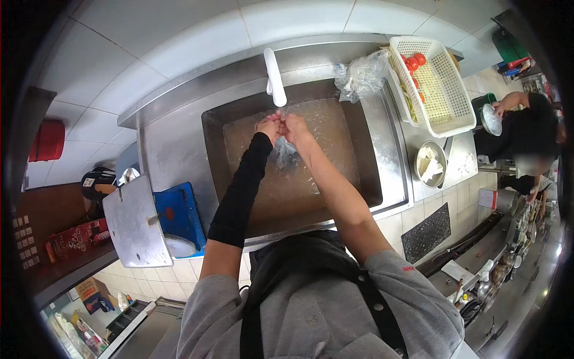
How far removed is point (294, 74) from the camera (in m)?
0.61

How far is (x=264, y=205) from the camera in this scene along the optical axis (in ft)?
3.00

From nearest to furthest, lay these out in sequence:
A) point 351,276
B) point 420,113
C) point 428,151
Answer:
1. point 351,276
2. point 420,113
3. point 428,151

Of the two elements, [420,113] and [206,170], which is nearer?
[420,113]

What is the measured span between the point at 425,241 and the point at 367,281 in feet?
6.25

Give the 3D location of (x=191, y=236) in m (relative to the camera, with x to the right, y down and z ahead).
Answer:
(-0.372, 0.193, 0.589)

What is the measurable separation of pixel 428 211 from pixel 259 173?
1.87 meters

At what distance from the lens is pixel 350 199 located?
0.39 m

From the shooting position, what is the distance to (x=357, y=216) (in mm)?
365

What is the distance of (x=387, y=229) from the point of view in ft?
5.29

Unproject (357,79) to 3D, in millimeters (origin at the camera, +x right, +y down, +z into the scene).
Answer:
(237, -381, 560)

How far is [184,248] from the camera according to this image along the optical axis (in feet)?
1.76

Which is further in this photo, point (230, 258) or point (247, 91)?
point (247, 91)

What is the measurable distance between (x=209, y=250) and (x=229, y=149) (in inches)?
25.38

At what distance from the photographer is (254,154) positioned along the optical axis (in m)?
0.45

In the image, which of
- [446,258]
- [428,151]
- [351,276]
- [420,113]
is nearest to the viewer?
[351,276]

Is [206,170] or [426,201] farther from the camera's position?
[426,201]

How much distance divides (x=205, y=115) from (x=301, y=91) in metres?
0.47

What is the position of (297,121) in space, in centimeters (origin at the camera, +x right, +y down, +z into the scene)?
(1.5, -17.5, 49.5)

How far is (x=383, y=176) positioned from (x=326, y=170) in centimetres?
31.7

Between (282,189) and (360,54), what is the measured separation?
0.70m

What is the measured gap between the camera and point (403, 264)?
0.789 ft

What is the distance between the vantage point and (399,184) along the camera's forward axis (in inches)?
24.83
